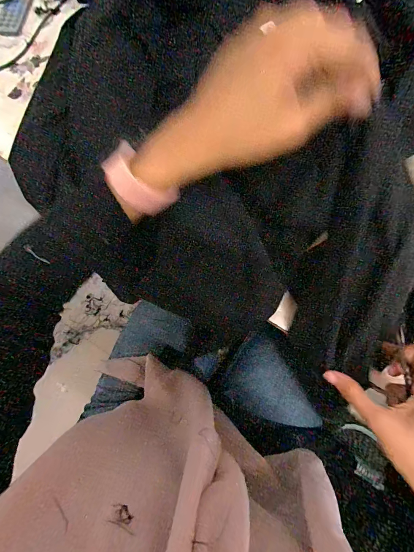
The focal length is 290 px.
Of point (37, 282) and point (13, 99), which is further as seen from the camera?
point (13, 99)

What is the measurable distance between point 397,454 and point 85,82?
1.654 ft

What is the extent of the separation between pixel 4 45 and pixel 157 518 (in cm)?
59.8

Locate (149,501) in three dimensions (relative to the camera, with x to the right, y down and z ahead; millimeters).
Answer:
(-36, 141, 186)

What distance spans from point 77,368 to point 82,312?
0.202 metres

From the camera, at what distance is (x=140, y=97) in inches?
13.76

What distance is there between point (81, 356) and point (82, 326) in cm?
11.1

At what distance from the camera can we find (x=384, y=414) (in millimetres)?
260

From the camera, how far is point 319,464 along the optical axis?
1.006ft

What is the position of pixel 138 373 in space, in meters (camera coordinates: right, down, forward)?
(-0.107, 0.151, 0.454)

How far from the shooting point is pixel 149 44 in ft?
1.135

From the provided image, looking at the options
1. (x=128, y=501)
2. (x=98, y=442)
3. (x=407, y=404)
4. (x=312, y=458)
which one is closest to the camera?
(x=128, y=501)

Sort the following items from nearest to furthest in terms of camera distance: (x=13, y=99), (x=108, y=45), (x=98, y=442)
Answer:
(x=98, y=442) → (x=108, y=45) → (x=13, y=99)

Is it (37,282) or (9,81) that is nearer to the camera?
(37,282)

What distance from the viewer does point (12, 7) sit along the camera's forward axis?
43.3 centimetres

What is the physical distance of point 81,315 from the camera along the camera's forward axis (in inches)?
42.80

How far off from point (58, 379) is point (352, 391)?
104.7 cm

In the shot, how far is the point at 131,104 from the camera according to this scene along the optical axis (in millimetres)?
346

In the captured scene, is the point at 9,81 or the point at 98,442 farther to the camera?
the point at 9,81

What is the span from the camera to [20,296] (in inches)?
10.32

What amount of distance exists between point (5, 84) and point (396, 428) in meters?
0.630

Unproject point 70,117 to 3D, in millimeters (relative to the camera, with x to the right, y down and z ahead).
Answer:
(-164, -191, 343)

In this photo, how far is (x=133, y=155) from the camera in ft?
0.662
